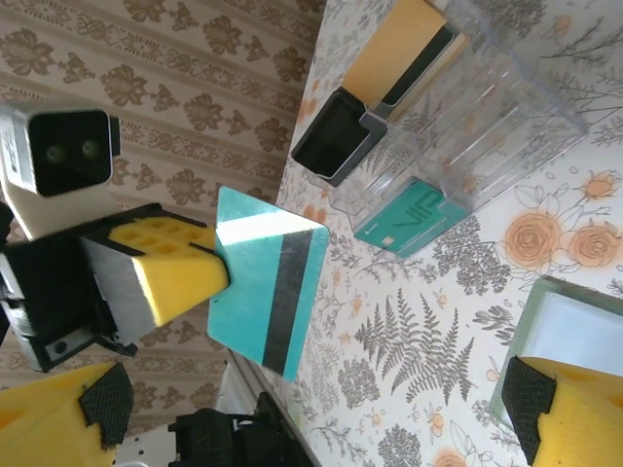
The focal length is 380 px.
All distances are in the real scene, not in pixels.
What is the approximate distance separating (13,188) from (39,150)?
1.02 inches

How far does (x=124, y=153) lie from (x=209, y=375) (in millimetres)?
472

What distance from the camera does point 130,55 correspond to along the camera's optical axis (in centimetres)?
63.0

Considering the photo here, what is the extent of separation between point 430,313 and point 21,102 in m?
0.323

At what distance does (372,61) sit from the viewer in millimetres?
294

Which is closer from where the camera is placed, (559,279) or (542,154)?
(559,279)

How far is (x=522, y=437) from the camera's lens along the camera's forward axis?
88 millimetres

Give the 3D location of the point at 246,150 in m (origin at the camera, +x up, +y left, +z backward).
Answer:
(0.162, 0.132, -0.743)

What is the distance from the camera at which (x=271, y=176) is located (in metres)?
0.774

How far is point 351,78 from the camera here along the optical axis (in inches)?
12.12

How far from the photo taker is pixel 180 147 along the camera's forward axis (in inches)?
27.16

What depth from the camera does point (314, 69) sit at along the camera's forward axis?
67.5 cm

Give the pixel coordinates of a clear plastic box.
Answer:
[467,126]

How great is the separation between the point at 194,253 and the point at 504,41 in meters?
0.319

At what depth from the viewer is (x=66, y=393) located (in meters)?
0.073

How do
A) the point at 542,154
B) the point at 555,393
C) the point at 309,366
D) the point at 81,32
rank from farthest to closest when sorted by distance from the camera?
the point at 81,32 → the point at 309,366 → the point at 542,154 → the point at 555,393

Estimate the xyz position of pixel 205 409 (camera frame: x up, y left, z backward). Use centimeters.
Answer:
(-22.5, 13.9, -48.3)

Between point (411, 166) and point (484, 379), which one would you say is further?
point (411, 166)
